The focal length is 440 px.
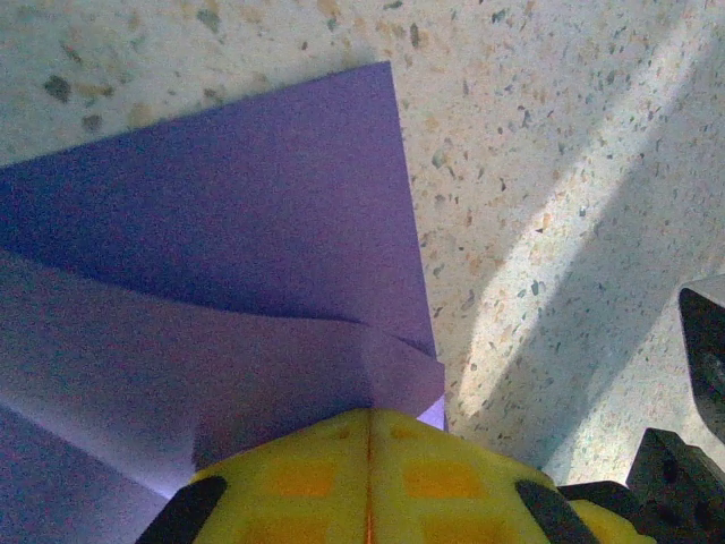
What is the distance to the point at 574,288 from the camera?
13.3cm

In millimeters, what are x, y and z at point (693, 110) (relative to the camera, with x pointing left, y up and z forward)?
(-114, 55, 150)

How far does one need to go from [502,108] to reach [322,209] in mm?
49

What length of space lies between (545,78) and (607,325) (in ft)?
0.313

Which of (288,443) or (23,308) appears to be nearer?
(23,308)

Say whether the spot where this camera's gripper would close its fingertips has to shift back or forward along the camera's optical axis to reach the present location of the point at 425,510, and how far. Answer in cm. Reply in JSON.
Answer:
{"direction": "back", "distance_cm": 3.6}

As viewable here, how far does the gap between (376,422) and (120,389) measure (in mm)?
43

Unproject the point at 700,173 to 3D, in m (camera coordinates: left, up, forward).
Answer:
(-0.131, 0.038, 0.169)

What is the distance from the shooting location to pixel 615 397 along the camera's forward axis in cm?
17.9

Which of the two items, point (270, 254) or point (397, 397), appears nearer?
point (270, 254)

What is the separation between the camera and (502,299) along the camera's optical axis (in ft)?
0.366

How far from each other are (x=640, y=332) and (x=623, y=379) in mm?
20

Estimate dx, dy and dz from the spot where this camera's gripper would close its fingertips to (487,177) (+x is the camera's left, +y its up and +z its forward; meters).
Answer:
(-0.026, 0.055, 0.003)

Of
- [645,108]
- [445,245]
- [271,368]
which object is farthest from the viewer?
[645,108]

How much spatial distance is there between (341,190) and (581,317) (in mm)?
105

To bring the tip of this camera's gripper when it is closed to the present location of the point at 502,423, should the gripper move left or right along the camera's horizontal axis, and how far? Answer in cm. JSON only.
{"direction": "right", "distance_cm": 4.0}

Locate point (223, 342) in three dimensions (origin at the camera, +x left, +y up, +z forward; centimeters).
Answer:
(2.1, -1.1, 6.7)

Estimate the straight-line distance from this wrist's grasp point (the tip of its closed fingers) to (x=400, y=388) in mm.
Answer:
12

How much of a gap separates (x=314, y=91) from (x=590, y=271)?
10.9 centimetres

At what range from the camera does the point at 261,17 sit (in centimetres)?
6.0

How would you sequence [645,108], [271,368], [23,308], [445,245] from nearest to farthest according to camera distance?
[23,308]
[271,368]
[445,245]
[645,108]

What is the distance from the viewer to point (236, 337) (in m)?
0.068

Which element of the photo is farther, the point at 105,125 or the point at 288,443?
the point at 288,443

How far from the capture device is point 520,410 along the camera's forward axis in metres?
0.133

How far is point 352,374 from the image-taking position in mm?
84

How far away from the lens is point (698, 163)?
16.5 cm

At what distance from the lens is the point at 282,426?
0.078m
